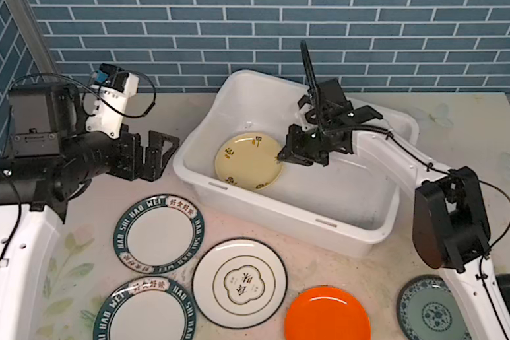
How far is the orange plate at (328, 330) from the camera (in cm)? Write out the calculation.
True span ≈ 15.3 cm
Edge pixels: (284, 330), (371, 330)
Apparent span = 371 - 284 = 87 px
Focal length ≈ 490 px
Depth = focal length · true span / apparent span = 490 · 15.3 / 87 = 86.2 cm
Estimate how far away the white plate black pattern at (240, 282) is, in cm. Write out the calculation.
True span ≈ 18.1 cm
Edge pixels: (206, 249), (273, 316)
Apparent span = √((273 - 206)² + (316 - 249)²) = 95 px
Depth = focal length · true span / apparent span = 490 · 18.1 / 95 = 93.4 cm
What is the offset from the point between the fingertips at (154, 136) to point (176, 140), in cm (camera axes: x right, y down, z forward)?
4.2, 0.7, -3.4
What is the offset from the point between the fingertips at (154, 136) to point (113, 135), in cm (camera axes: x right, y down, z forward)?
-2.8, 0.0, -10.1
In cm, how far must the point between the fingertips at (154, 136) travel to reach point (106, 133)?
10.7
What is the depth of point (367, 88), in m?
1.260
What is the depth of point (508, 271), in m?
0.932
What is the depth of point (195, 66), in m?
1.197
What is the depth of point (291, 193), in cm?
105.8
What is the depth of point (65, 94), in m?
0.568
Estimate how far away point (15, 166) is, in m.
0.494
